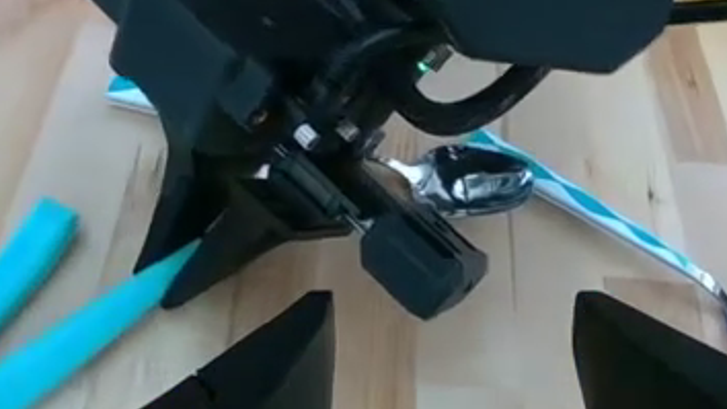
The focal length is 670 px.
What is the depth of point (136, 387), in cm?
24.8
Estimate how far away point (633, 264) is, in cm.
31.3
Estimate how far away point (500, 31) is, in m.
0.151
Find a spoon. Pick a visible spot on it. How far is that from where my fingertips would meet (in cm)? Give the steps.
Where the fingertips would meet: pixel (456, 322), depth ≈ 11.0 cm
Spoon: pixel (473, 181), depth ≈ 30.4 cm
Forward = object depth - fingertip depth = 30.4 - 11.0 = 19.4 cm
Right of the fingertips ≈ 2.6 cm
Down from the fingertips ≈ -3.0 cm
Distance = √(forward² + right² + down²) = √(19.4² + 2.6² + (-3.0)²) = 19.8 cm
